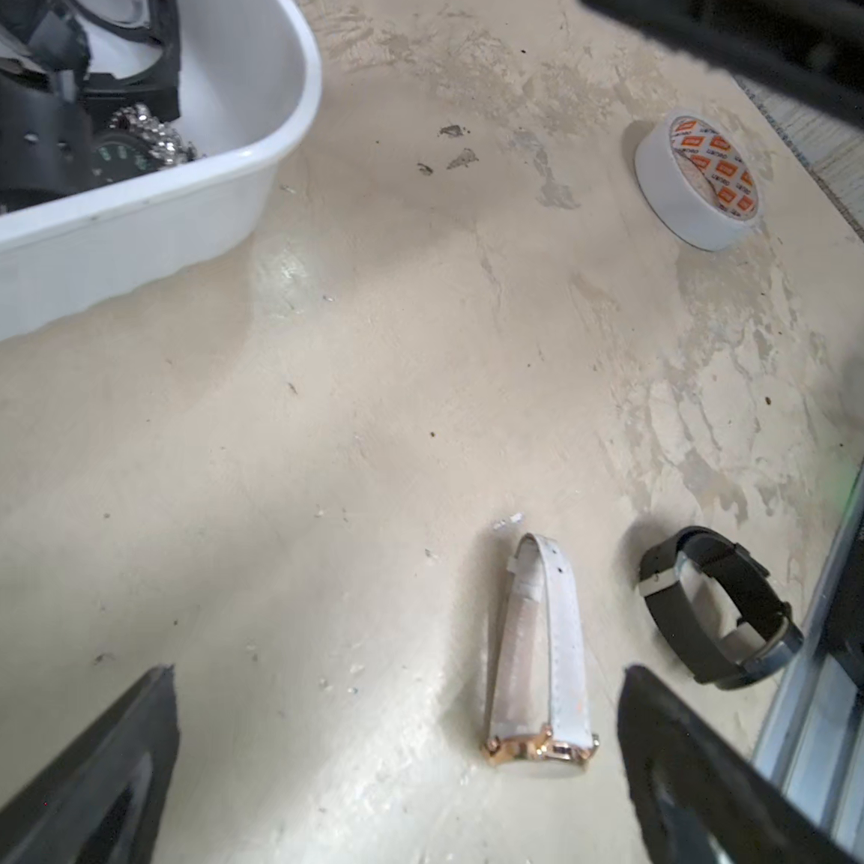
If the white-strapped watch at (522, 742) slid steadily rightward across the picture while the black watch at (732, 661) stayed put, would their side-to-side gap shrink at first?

yes

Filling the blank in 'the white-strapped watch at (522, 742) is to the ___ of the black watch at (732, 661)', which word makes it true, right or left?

left

